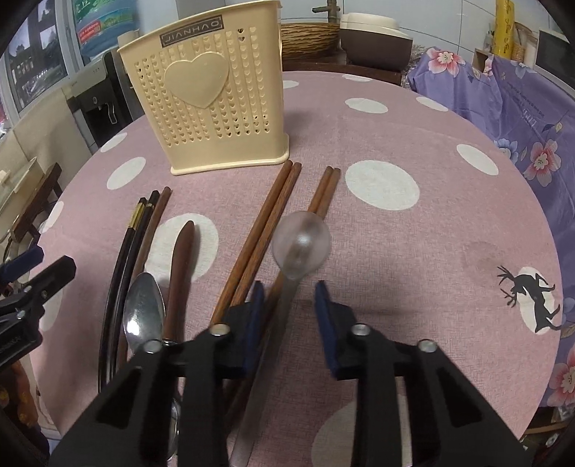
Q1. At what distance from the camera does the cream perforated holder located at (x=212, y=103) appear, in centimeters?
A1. 15.9 centimeters.

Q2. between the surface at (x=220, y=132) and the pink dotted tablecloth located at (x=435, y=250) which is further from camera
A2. The surface at (x=220, y=132).

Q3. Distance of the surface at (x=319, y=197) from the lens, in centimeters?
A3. 17.7 centimeters.

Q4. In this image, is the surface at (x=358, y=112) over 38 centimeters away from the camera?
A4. No.

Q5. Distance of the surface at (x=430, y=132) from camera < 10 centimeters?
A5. No.

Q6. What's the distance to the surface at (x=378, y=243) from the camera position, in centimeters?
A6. 15.0 centimeters.

